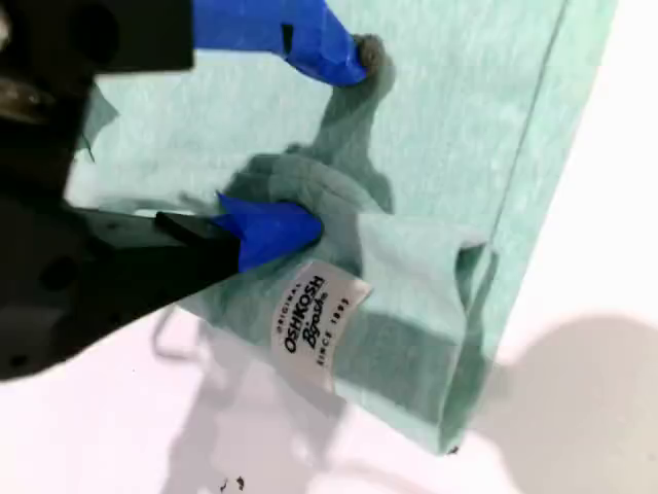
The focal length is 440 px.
(1) The surface at (488, 453) — depth in millimeters?
Solution: 89
(2) The surface at (17, 393) — depth in millimeters?
Solution: 211
(3) The surface at (565, 362) — depth in millimeters?
Solution: 81
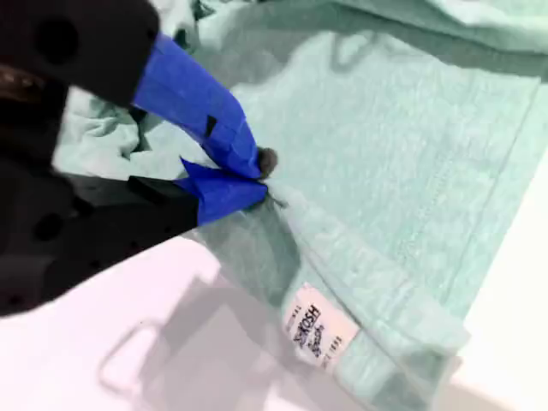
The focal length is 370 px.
(4) The surface at (120, 350) — depth in millimeters?
Solution: 161
(5) The surface at (125, 393) — depth in millimeters?
Solution: 153
(6) The surface at (178, 260) — depth in millimeters?
Solution: 162
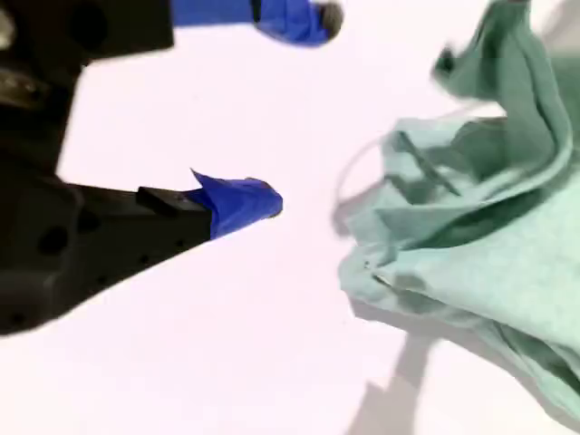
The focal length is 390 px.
(7) The surface at (280, 319) — depth in millimeters?
Solution: 217
(8) The surface at (29, 387) — depth in millimeters?
Solution: 331
(9) The surface at (183, 152) — depth in millimeters?
Solution: 330
